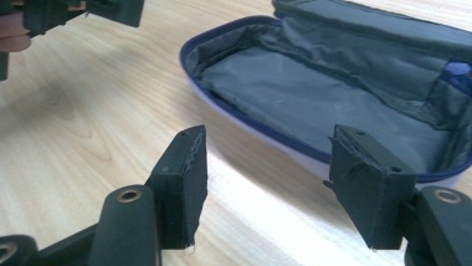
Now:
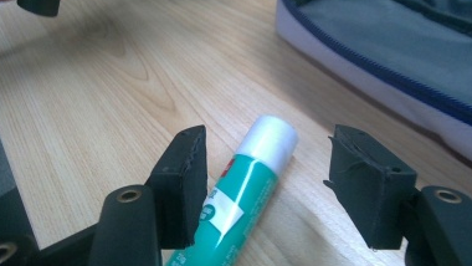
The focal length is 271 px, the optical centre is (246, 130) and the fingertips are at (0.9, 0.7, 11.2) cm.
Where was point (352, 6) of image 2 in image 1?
[252, 61]
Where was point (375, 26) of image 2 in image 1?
[270, 75]
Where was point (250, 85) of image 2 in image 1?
[171, 133]
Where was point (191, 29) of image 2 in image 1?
[128, 90]
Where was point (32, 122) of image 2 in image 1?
out of view
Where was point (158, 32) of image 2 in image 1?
[100, 95]
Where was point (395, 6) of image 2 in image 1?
[284, 59]
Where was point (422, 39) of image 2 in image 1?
[301, 83]
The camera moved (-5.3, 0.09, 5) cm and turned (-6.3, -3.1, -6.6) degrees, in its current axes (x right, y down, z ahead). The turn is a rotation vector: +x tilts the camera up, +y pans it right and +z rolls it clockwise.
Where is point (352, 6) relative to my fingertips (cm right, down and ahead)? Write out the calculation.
Match in image 1: (252, 61)
Lens distortion: small
With the camera's turn undone = (252, 61) rotated by (6.3, 3.1, 6.6) degrees = (277, 30)
Parallax in x = 277 - 352 = -75 px
Pixels from centre = 277 - 246 = 31 px
Depth = (focal length × move right - pixels from centre × move ahead) / parallax = (271 × (-5.3) - 31 × 5) / (-75) = (-1436.3 - 155) / (-75) = -1591.3 / (-75) = 21.2 cm
Right of the camera = (x - centre x) × depth / focal length = (352 - 246) × 21.2 / 271 = 8.3 cm
Down from the camera = (y - centre y) × depth / focal length = (6 - 130) × 21.2 / 271 = -9.7 cm
Offset = (right, down, depth) - fingertips = (8.3, -9.7, 21.2) - (0.9, 0.7, 11.2) = (7.4, -10.4, 10.0) cm
Between the fingers? no
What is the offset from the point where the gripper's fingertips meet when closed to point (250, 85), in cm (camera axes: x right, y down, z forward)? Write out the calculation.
Match in image 1: (171, 133)
Lens distortion: small
With the camera's turn undone = (171, 133) rotated by (6.3, 3.1, 6.6) degrees = (188, 96)
Parallax in x = 188 - 250 = -62 px
Pixels from centre = 188 - 246 = -58 px
Depth = (focal length × move right - pixels from centre × move ahead) / parallax = (271 × (-5.3) - (-58) × 5) / (-62) = (-1436.3 - (-290)) / (-62) = -1146.3 / (-62) = 18.5 cm
Right of the camera = (x - centre x) × depth / focal length = (250 - 246) × 18.5 / 271 = 0.3 cm
Down from the camera = (y - centre y) × depth / focal length = (85 - 130) × 18.5 / 271 = -3.1 cm
Offset = (right, down, depth) - fingertips = (0.3, -3.1, 18.5) - (0.9, 0.7, 11.2) = (-0.6, -3.8, 7.3) cm
Between the fingers? no
